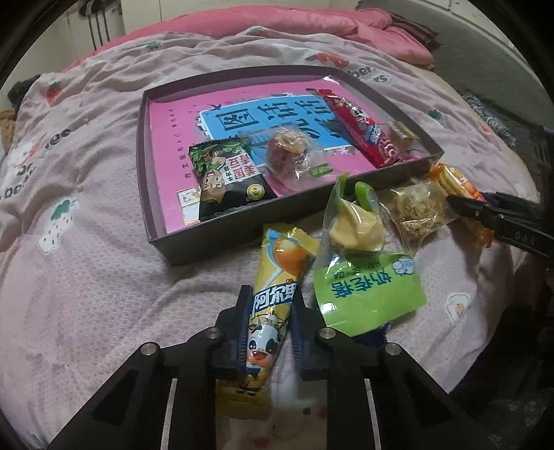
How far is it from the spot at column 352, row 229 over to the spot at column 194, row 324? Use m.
~0.102 metres
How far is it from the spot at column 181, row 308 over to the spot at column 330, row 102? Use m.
~0.225 metres
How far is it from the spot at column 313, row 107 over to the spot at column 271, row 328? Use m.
~0.248 metres
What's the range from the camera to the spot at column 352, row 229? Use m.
~0.111 metres
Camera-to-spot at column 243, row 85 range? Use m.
~0.239 metres
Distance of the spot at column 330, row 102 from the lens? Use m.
~0.183 metres
